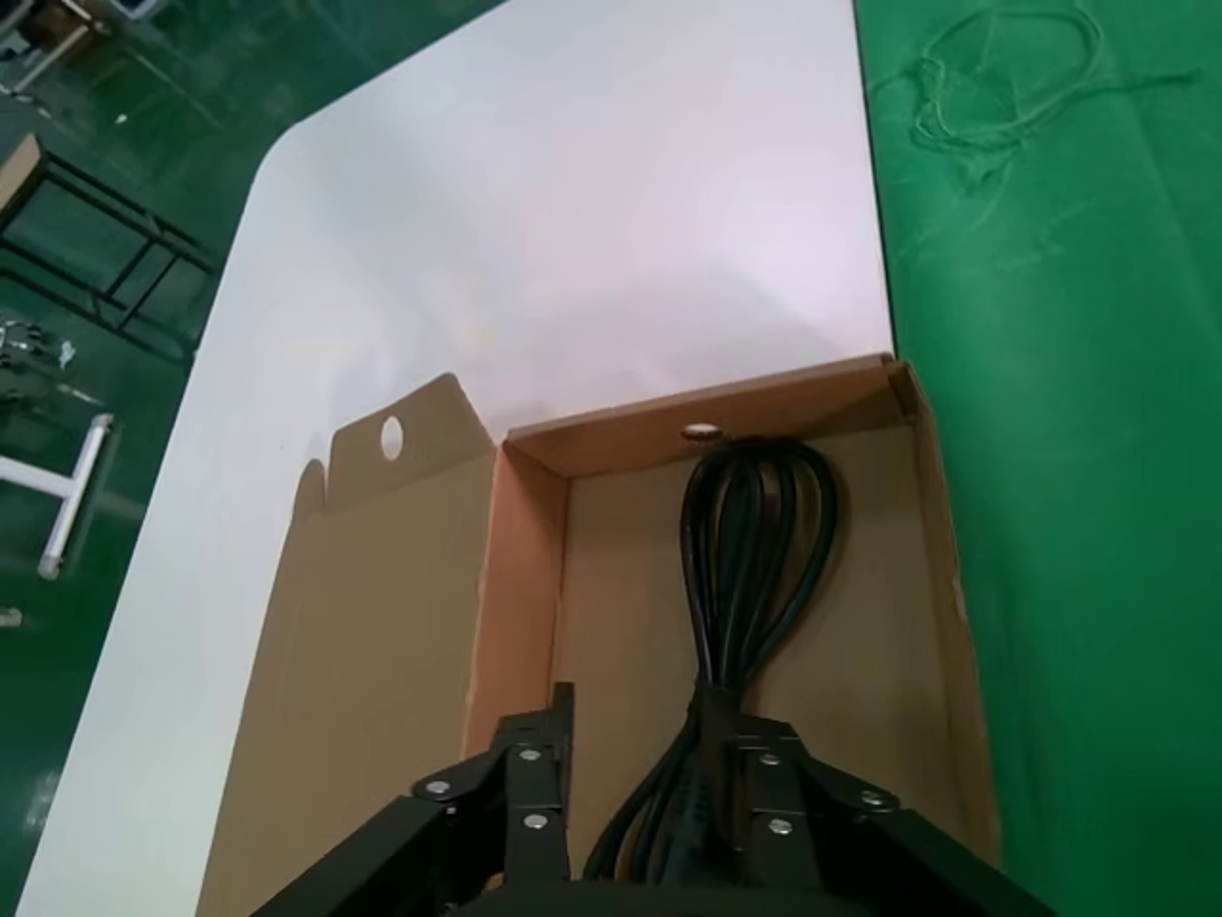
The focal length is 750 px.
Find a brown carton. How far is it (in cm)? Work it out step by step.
Location: (464, 574)
Edges: (567, 418), (596, 833)
Apparent span = √((596 - 567)² + (833 - 418)²) = 416 px
Physical span ≈ 16.6 cm
Depth = focal length · physical span / apparent span = 750 · 16.6 / 416 = 29.9 cm
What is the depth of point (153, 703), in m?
0.456
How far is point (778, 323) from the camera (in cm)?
33.7
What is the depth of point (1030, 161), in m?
0.306
